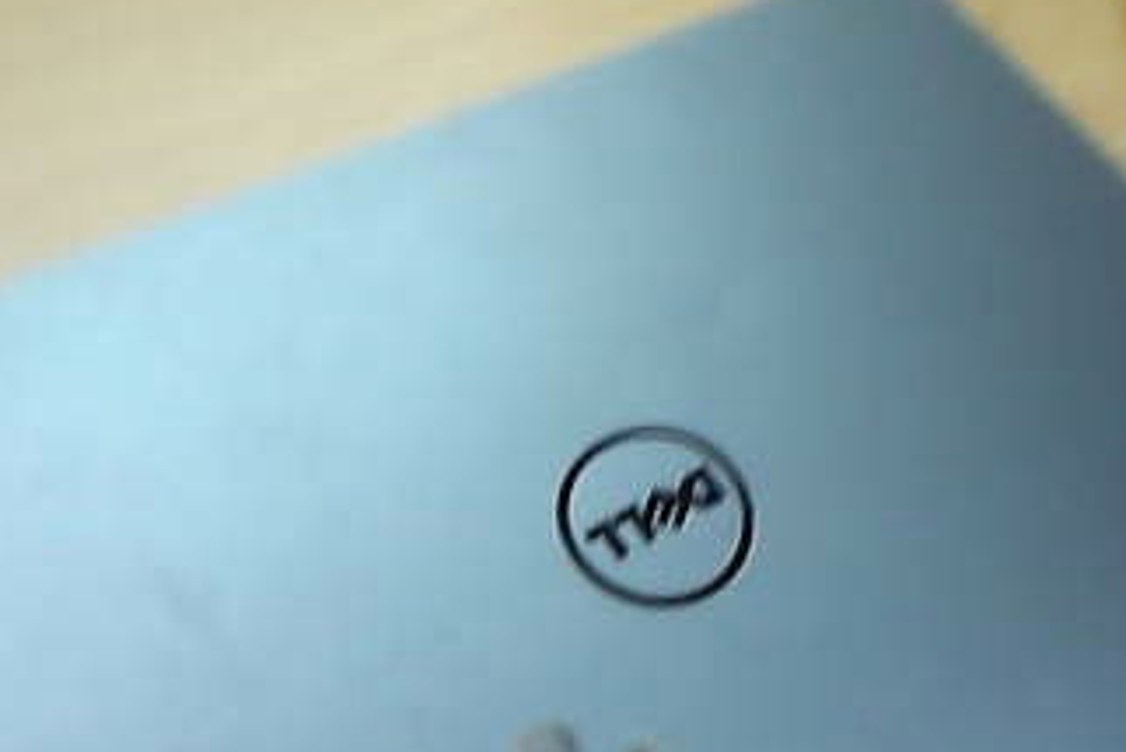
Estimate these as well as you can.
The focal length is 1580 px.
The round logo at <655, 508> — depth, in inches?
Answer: Maybe 12.7 in.
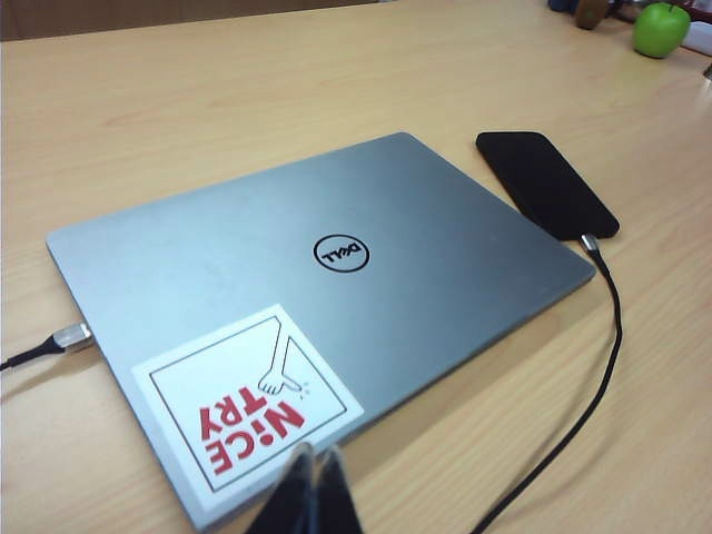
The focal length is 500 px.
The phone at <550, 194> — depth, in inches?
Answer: Maybe 18.6 in.
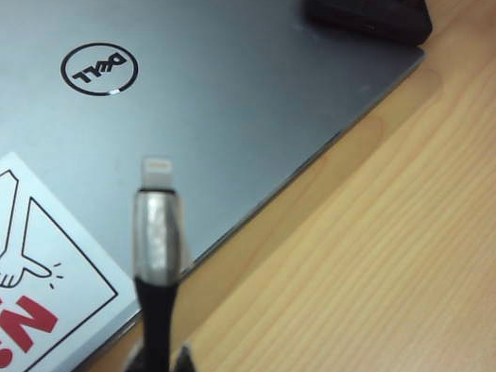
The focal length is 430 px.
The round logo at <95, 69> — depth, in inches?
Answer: Maybe 9.1 in.
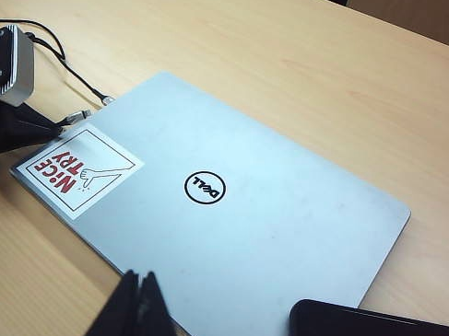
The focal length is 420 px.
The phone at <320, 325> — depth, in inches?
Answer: Maybe 12.1 in.
